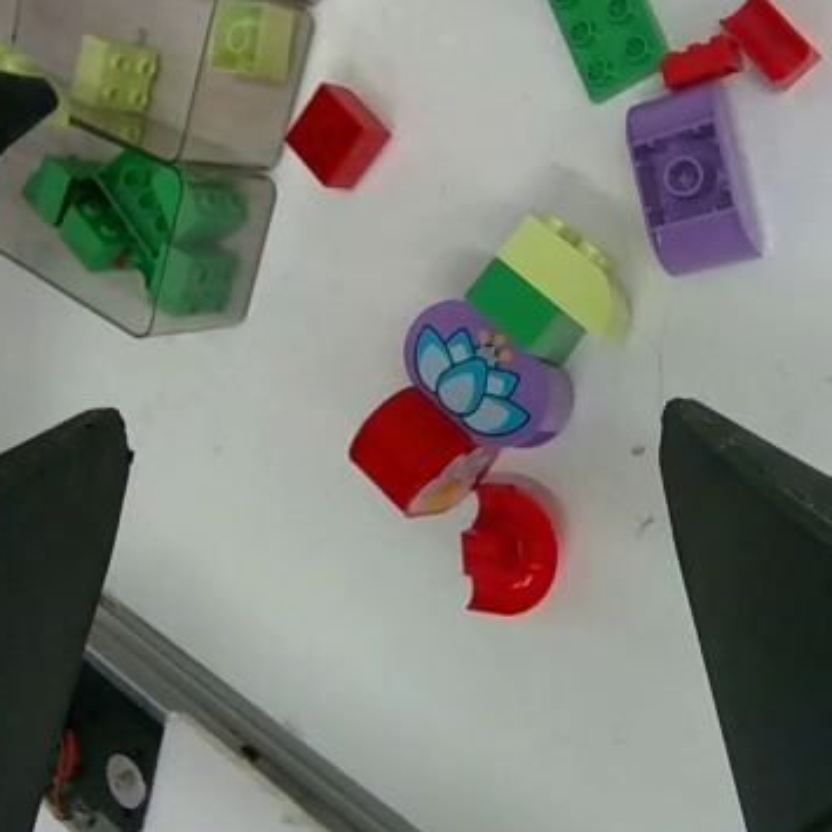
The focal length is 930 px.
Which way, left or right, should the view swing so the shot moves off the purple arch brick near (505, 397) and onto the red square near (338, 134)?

left

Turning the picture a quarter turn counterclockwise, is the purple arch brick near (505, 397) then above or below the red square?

above

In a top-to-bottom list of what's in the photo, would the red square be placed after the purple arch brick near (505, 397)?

no

